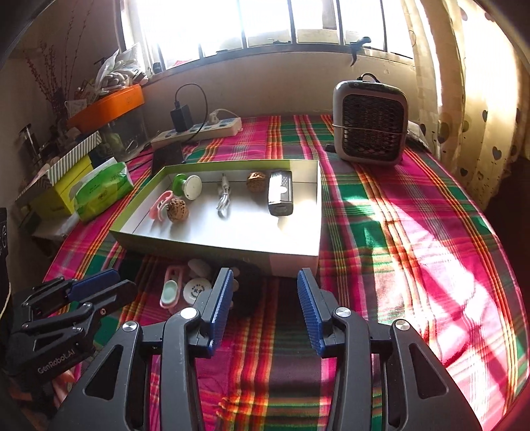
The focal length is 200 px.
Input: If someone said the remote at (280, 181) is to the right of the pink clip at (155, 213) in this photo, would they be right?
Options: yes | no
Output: yes
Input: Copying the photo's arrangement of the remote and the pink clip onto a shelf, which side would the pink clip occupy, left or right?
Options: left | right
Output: left
